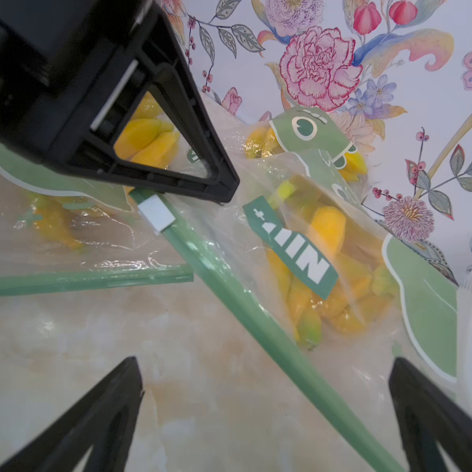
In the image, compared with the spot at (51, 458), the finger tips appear higher.
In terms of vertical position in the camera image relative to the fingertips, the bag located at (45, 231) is further up.
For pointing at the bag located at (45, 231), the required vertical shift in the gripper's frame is down.
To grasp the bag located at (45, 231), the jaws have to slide left.
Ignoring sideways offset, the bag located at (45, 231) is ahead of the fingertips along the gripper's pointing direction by 16 cm.
